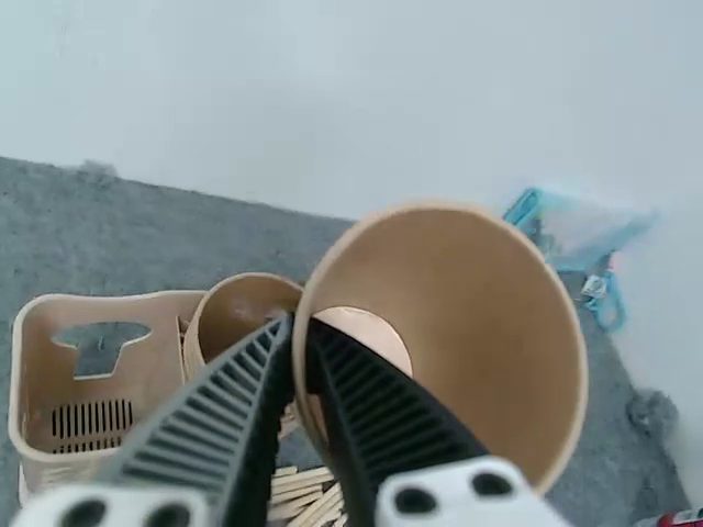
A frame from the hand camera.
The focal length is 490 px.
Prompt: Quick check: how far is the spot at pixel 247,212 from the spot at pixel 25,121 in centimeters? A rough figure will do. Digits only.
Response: 21

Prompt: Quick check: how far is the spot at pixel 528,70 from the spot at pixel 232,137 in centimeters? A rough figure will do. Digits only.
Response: 29

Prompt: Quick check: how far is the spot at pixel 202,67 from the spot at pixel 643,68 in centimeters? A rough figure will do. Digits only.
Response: 42

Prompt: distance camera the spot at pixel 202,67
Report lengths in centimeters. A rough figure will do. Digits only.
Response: 41

